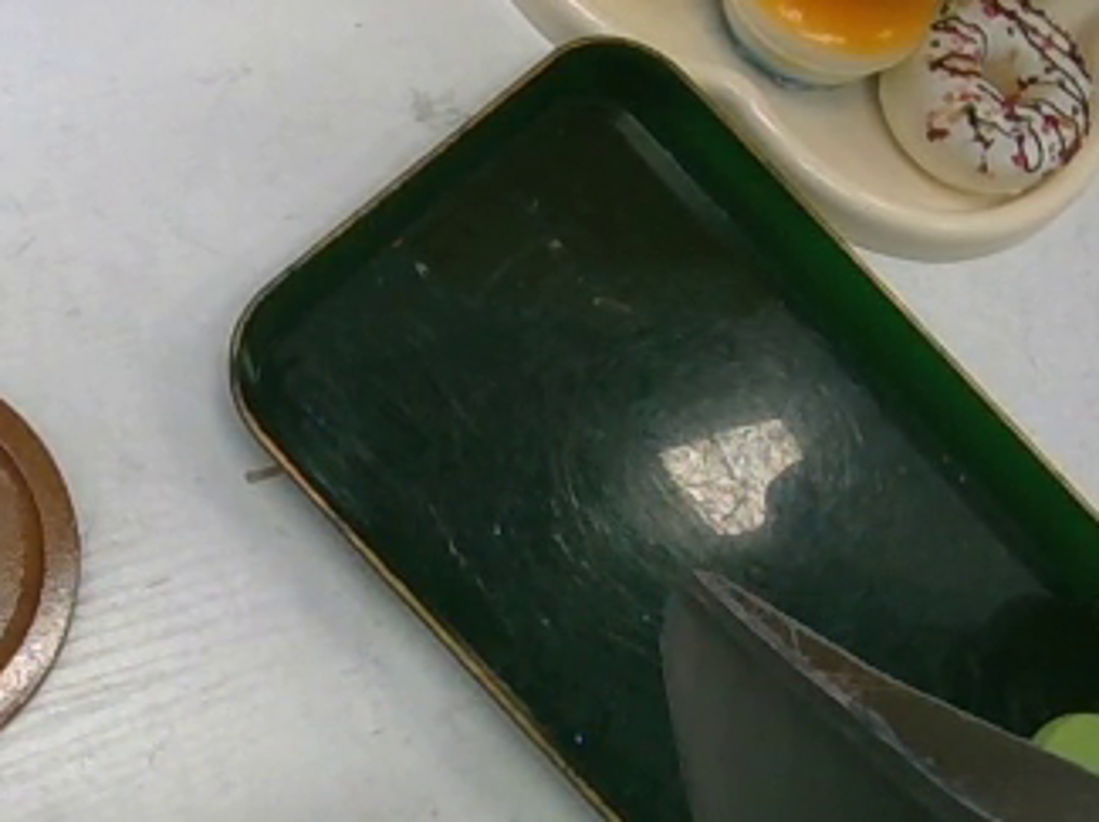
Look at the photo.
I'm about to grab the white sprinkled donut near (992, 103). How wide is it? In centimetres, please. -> Probably around 5.9 centimetres.
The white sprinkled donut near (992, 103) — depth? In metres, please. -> Somewhere near 0.421 metres.
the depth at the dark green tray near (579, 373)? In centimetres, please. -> I'd say 39.9 centimetres.
